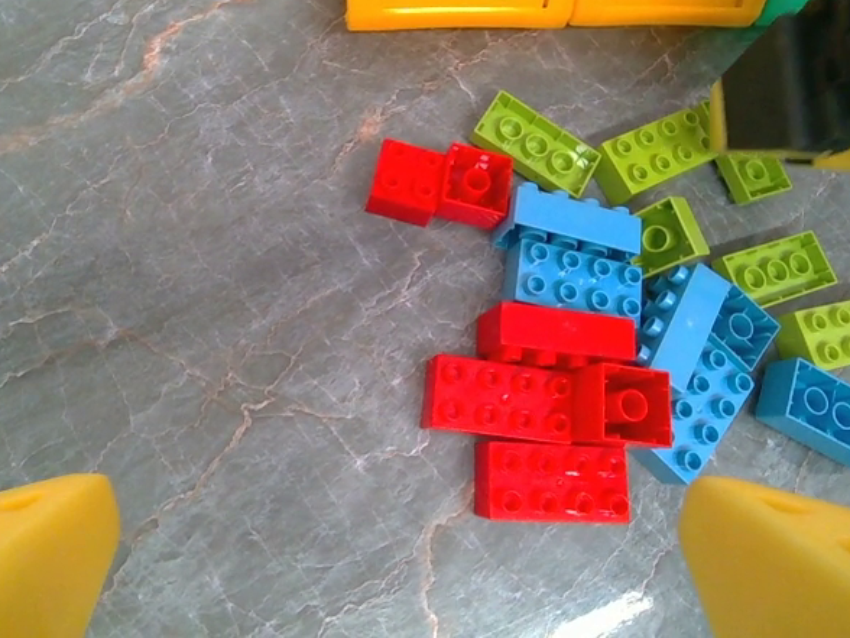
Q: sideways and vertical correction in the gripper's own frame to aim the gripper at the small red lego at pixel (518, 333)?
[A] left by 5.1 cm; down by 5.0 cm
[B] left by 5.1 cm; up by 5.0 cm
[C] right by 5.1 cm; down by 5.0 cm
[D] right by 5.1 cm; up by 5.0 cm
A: C
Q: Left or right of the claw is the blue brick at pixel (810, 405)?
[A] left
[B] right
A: B
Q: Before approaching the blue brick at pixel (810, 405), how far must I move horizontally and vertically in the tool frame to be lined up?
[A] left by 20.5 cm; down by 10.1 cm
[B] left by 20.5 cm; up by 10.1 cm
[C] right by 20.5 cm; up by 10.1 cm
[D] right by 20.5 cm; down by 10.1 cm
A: D
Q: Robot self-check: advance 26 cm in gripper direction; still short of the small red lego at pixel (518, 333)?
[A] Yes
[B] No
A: B
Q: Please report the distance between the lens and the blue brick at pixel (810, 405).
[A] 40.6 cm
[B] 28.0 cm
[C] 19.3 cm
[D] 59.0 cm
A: B
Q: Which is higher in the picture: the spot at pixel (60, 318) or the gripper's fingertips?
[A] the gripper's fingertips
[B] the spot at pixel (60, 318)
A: B
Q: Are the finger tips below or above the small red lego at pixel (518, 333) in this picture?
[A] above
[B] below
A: B
